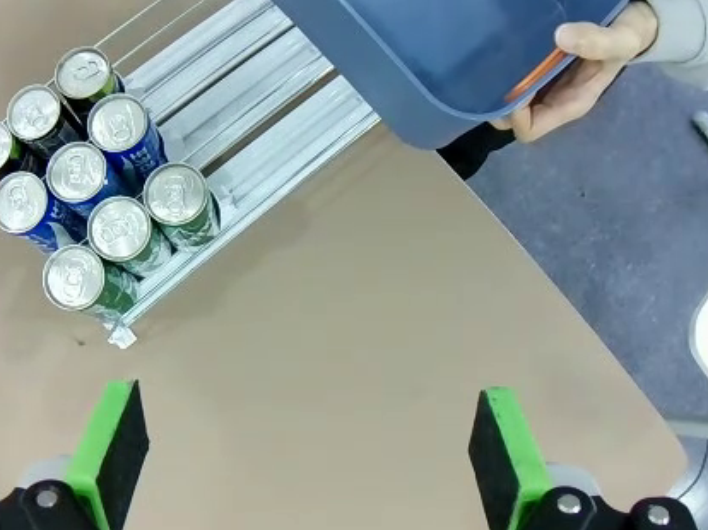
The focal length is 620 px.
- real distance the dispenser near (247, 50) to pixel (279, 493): 46.4 cm.
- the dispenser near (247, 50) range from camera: 63.3 cm.
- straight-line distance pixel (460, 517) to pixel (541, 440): 11.7 cm.
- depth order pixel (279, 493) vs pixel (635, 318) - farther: Pixel (635, 318).
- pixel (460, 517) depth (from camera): 59.8 cm.
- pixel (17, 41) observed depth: 60.6 cm.
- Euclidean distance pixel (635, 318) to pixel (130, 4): 151.7 cm.
